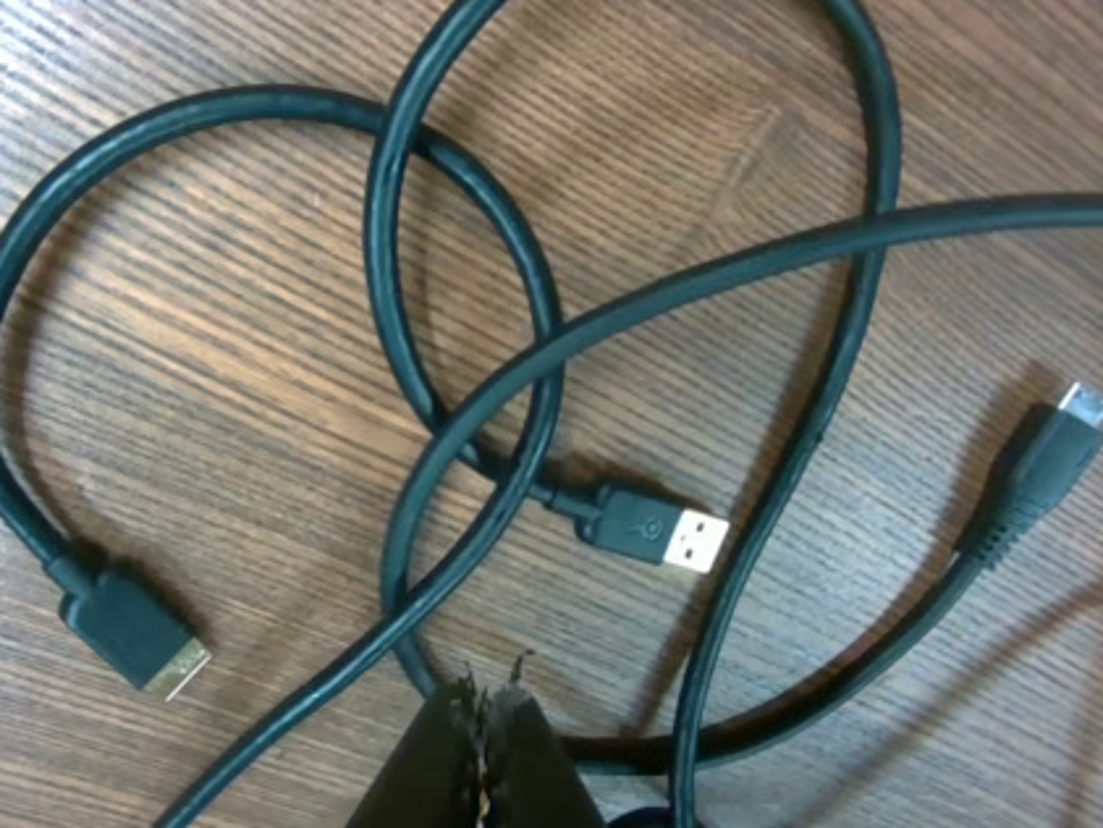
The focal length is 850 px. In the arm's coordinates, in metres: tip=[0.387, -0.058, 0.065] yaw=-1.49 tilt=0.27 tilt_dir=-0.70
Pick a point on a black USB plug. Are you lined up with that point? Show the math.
Black USB plug: at (113, 611)
Going straight down, the gripper lands at: (419, 516)
Offset right in the picture ≈ -0.056 m
Offset up in the picture ≈ -0.015 m
Picture right, in the arm's axes = (cos(yaw), sin(yaw)) = (cos(-1.49), sin(-1.49)) = (0.081, -0.997)
Picture up, in the arm's axes = (-sin(yaw), cos(yaw)) = (0.997, 0.081)
Move = offset right · picture right + offset up · picture up = -0.056 · (0.081, -0.997) + (-0.015) · (0.997, 0.081) = (-0.019, 0.055) m
New position = tip + move = (0.387, -0.058) + (-0.019, 0.055) = (0.368, -0.003) m
Length of the move = √((-0.019)² + 0.055²) = 0.058 m
Lined up (within 0.02 m)? 0.058 ≥ 0.02, so no
